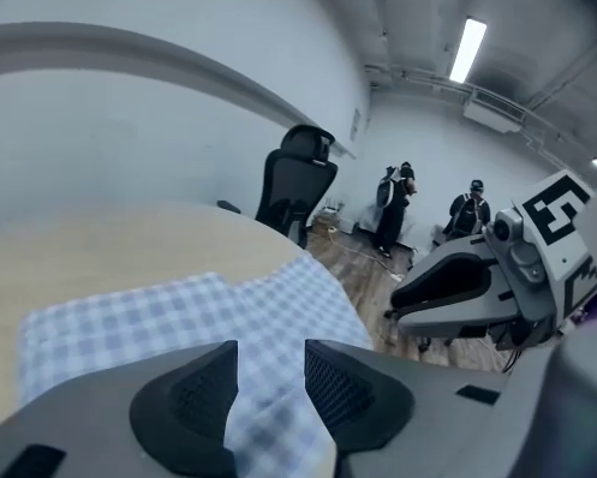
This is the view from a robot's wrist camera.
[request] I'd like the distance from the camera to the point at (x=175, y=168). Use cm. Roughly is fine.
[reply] 93
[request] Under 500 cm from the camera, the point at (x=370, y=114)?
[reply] Yep
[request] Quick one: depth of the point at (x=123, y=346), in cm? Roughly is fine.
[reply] 11
